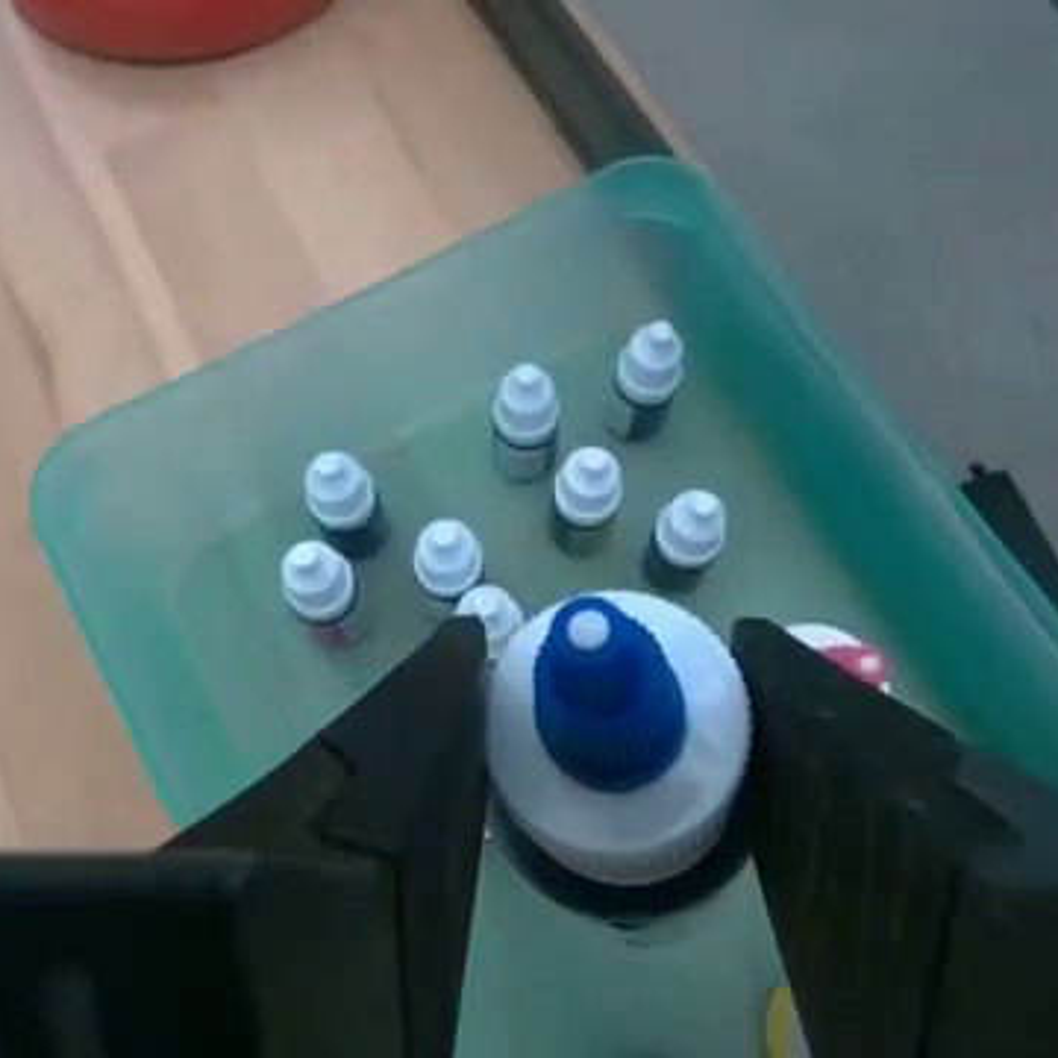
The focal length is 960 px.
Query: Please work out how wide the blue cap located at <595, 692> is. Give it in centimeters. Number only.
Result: 1.3
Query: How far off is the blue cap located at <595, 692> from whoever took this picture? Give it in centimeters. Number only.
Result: 8.2
